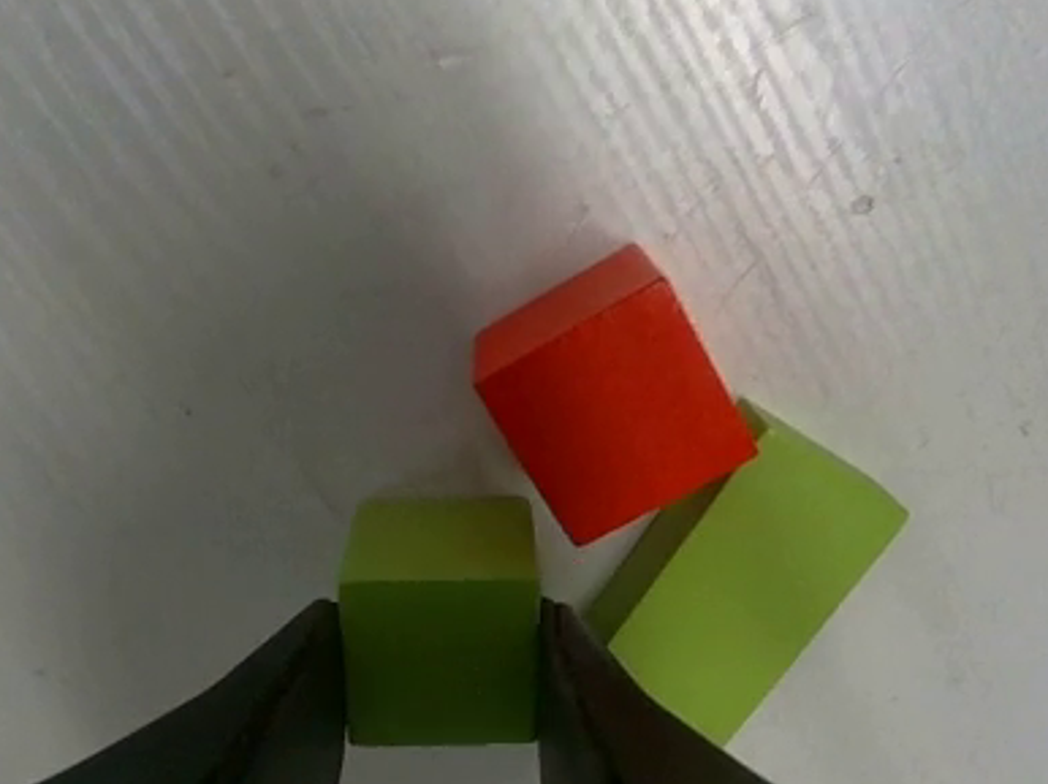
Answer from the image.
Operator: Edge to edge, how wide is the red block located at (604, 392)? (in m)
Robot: 0.025 metres.
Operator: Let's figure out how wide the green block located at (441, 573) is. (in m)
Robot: 0.025 metres.
